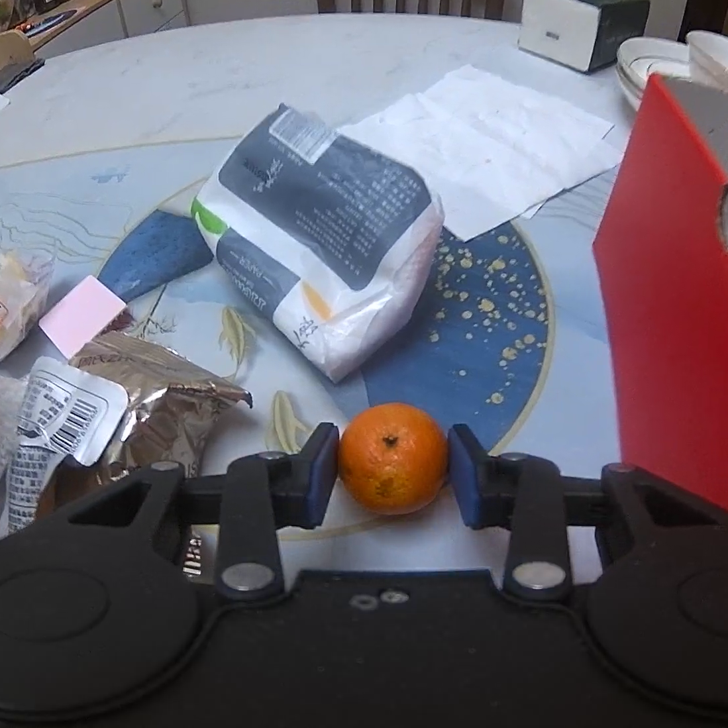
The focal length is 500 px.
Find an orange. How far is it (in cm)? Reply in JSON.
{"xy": [393, 448], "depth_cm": 13.1}
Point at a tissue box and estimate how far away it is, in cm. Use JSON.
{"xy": [580, 30], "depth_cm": 38.5}
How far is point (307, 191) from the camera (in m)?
0.203
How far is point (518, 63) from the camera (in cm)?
42.0
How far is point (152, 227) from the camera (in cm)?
27.2
